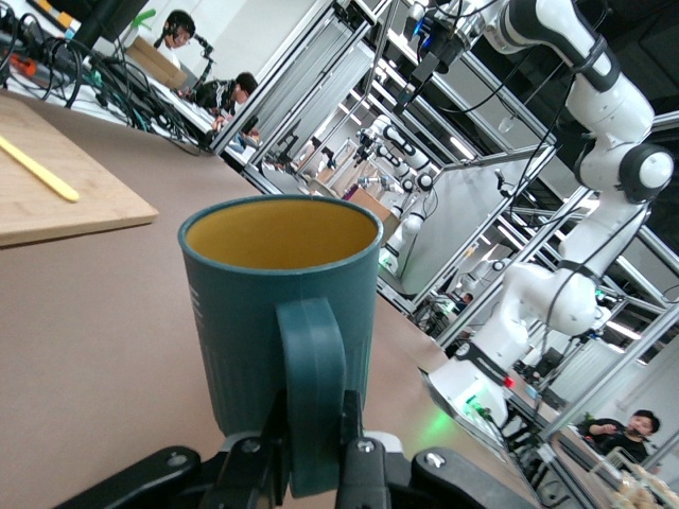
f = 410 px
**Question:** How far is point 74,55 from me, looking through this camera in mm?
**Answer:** About 800 mm.

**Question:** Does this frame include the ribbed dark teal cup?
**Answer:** yes

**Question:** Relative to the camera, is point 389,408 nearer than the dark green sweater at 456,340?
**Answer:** The camera can't see the dark green sweater from here.

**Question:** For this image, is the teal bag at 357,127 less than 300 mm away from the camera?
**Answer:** There isn't a teal bag in this view.

